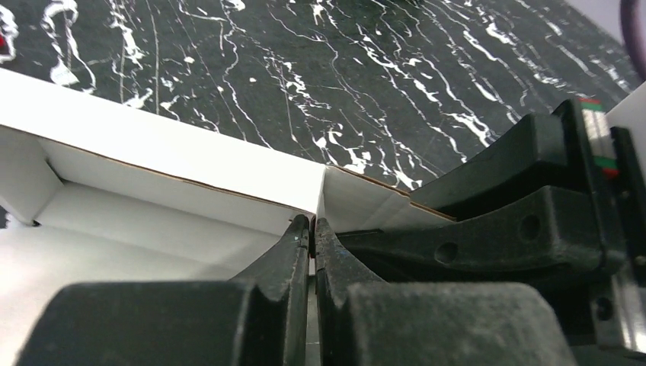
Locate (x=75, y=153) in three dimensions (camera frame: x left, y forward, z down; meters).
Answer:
(0.106, 0.143, -0.014)

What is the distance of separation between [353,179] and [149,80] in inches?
6.98

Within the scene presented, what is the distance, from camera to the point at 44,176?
0.512 feet

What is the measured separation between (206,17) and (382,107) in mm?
166

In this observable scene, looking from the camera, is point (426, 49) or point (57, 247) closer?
point (57, 247)

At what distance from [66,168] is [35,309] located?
65 millimetres

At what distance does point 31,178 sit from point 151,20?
166 mm

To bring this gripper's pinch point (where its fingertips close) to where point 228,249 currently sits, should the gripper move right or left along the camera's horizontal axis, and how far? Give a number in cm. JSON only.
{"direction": "left", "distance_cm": 4.5}

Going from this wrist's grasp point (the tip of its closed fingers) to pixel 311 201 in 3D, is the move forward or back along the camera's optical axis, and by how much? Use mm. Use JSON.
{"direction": "back", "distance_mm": 32}

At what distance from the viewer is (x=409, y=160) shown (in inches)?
9.68

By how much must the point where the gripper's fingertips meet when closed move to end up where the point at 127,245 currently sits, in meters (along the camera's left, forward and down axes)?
(0.093, 0.016, 0.012)

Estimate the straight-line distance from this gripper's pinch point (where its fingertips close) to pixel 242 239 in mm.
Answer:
49

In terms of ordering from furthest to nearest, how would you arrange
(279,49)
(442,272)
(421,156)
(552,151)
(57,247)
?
(279,49) → (421,156) → (57,247) → (442,272) → (552,151)

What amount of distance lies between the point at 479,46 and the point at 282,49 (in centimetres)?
23.4

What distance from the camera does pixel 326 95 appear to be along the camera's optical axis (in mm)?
260

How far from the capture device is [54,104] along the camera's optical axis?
121 mm

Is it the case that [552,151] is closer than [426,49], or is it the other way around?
[552,151]

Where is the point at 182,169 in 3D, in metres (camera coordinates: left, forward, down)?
(0.047, 0.115, -0.006)

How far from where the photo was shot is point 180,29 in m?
0.259

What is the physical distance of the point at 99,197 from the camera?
0.172 metres

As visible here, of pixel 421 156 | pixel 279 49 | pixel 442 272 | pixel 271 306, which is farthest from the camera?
pixel 279 49

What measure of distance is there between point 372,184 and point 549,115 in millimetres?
62

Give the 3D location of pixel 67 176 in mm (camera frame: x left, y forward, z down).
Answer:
(127, 166, -5)

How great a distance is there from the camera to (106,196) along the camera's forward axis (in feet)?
0.567

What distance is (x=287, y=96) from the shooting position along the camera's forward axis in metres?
0.250

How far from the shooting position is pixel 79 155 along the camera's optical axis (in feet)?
0.473

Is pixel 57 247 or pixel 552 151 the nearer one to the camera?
pixel 552 151
